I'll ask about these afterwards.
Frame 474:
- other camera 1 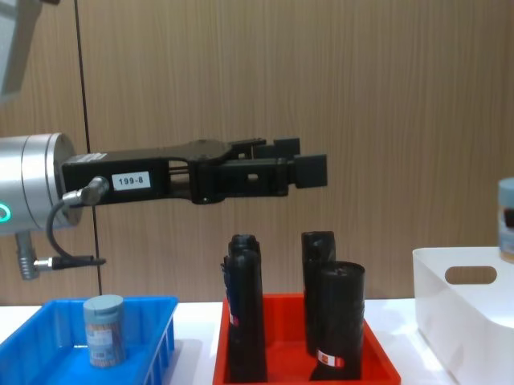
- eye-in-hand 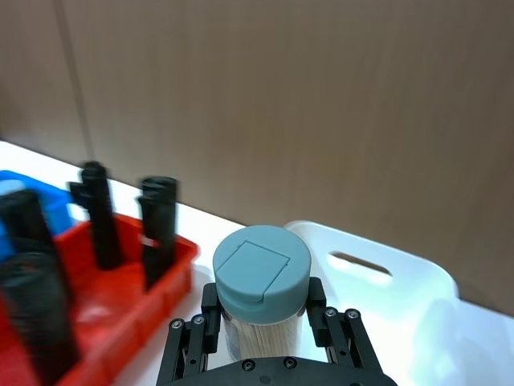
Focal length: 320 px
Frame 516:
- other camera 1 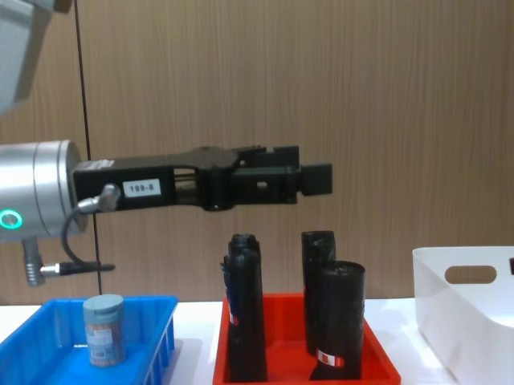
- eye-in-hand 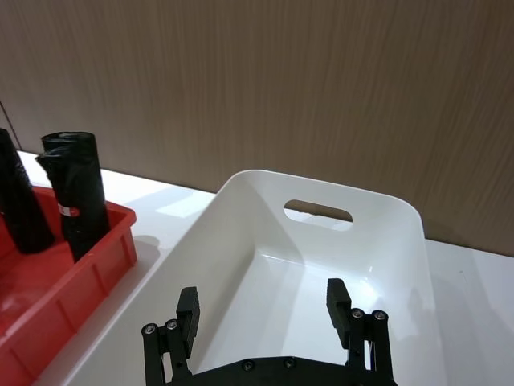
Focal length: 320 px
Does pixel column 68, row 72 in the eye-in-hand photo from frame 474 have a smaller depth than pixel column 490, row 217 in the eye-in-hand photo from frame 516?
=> No.
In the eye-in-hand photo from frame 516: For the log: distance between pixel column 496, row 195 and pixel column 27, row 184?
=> 55.2cm.
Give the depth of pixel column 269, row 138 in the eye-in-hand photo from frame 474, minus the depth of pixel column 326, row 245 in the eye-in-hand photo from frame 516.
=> 11.2cm.
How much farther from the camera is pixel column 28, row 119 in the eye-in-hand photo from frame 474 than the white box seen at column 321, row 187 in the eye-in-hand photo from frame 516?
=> 39.3cm.
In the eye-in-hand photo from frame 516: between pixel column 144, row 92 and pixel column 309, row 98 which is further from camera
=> Pixel column 144, row 92.
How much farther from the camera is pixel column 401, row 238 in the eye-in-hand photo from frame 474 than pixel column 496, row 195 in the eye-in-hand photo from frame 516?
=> 8.8cm.
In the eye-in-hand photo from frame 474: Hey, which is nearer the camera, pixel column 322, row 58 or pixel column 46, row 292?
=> Pixel column 46, row 292.
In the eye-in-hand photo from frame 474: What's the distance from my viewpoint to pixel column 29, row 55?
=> 63.4cm.
